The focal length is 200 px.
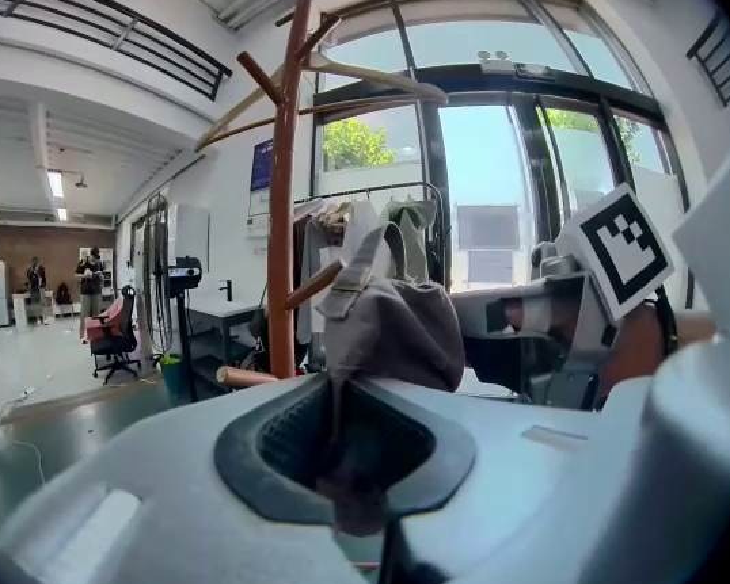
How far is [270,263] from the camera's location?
224mm

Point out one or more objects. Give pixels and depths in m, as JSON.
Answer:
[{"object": "gray bag", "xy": [388, 317], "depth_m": 0.111}, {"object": "rack pole", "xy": [284, 216], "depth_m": 0.220}]

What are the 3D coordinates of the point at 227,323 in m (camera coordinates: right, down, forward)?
(-0.875, 0.215, 1.135)

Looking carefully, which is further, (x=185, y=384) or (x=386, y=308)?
(x=185, y=384)

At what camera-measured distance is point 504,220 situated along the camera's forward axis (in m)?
1.202

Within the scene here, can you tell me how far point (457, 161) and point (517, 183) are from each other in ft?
1.433

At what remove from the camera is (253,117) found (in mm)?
1322

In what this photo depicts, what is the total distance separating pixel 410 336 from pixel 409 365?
0.72 inches

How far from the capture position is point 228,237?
1.521 meters

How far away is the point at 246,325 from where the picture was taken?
1.513 metres

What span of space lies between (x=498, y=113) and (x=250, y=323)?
2405 mm

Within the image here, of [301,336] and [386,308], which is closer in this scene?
[386,308]

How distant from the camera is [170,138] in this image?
1.079 metres

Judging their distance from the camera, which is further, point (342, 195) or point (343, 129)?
point (343, 129)

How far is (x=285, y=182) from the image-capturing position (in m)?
0.215

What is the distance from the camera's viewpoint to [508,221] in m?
1.196

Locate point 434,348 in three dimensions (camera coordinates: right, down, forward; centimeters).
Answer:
(4.2, 3.4, 12.1)

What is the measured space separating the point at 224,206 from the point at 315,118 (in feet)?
3.815
